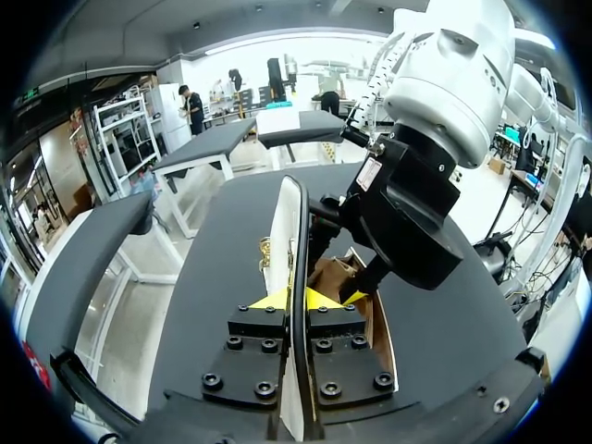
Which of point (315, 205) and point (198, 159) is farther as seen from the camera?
point (198, 159)

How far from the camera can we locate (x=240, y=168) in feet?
10.207

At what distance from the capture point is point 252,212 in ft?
1.817

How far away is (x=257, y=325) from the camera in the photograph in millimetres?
73

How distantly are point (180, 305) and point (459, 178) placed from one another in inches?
130.63

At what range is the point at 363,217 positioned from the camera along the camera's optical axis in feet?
0.424

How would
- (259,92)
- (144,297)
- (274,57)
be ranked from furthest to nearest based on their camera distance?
(259,92) → (274,57) → (144,297)

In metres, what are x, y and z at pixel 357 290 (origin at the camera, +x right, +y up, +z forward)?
(0.072, -0.082, 0.210)

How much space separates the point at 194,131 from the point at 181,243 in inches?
149.49

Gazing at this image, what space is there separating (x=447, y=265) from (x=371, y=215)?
0.061 metres

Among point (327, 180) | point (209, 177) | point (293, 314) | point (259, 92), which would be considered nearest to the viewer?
point (293, 314)

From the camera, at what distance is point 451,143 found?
0.099 m

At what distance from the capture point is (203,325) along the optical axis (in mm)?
288

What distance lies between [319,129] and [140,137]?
3860 mm

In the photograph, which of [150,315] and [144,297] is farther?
[144,297]

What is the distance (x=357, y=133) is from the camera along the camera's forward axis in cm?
12.8

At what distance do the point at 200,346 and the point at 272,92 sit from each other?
199.51 inches

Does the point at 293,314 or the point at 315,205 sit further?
the point at 315,205

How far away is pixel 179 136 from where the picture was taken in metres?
4.005

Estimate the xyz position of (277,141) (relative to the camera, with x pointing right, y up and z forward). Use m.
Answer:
(-0.143, 0.606, 1.410)

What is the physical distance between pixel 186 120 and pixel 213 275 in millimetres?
5360

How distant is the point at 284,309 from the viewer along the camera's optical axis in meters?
0.089

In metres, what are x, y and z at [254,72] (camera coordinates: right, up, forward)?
(-1.148, 4.150, 4.270)
